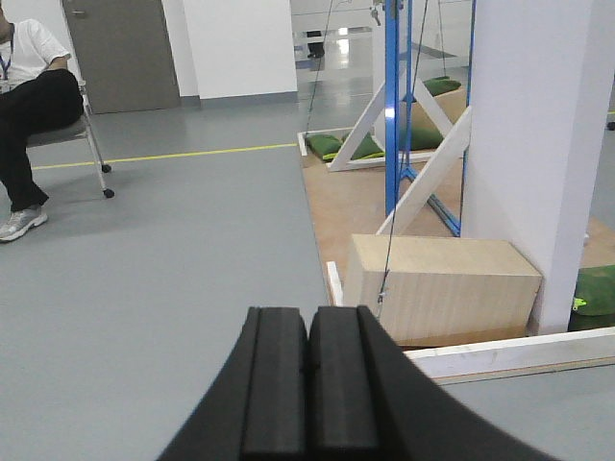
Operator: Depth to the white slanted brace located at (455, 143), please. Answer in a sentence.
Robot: Measured from the camera, the white slanted brace located at (455, 143) is 172.0 centimeters away.
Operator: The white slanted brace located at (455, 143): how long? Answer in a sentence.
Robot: The longest side of the white slanted brace located at (455, 143) is approximately 46.8 centimeters.
